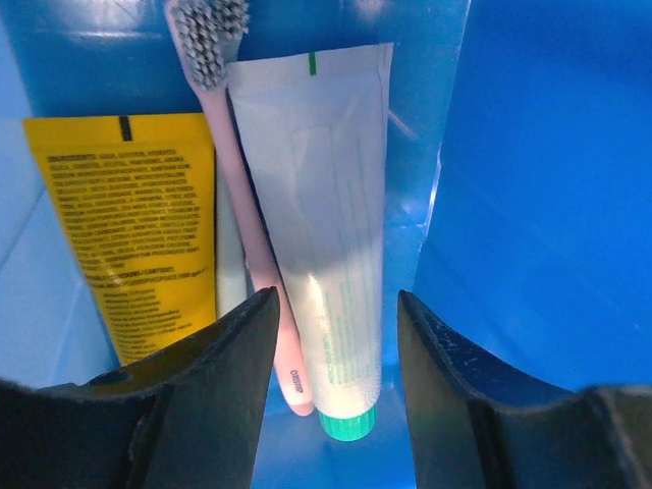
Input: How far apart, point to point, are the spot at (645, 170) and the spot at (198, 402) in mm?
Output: 99 mm
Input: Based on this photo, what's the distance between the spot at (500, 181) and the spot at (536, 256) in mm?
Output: 26 mm
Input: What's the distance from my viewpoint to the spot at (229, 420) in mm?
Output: 94 mm
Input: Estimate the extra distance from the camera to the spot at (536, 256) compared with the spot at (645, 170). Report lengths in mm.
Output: 34 mm
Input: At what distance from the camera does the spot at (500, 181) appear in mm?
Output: 132 mm
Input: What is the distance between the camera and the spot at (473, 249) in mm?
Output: 150 mm
